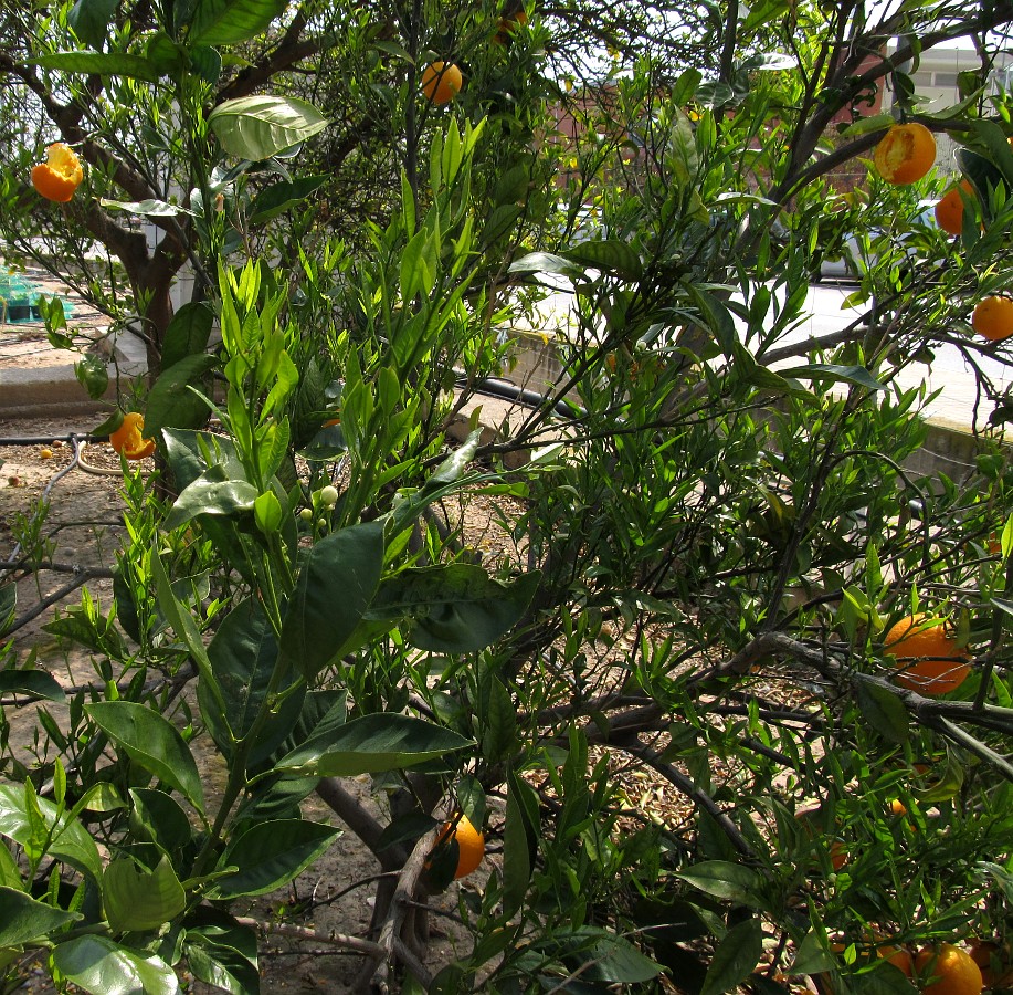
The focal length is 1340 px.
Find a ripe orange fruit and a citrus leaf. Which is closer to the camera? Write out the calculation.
Ripe orange fruit: pixel (926, 656), depth ≈ 101.1 cm
Citrus leaf: pixel (372, 747), depth ≈ 76.5 cm
Compare the depths: 76.5 < 101.1
Closer to the camera: citrus leaf
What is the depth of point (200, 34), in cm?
88.4
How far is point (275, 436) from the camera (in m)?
0.713
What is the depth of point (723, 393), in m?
1.028
